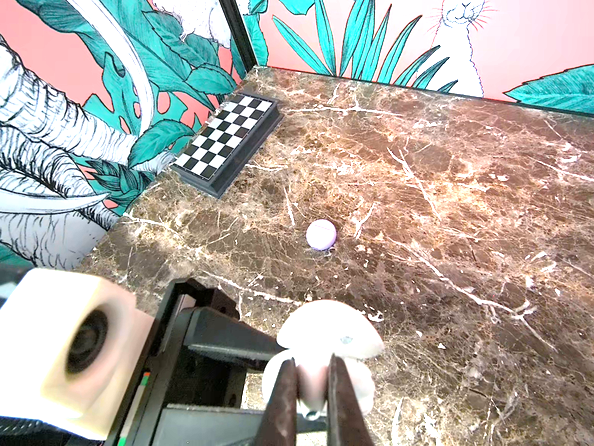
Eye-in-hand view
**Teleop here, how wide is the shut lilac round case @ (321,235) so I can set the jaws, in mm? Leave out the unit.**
50

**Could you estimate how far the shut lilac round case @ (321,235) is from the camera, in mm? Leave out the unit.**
414

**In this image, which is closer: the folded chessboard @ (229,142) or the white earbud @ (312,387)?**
white earbud

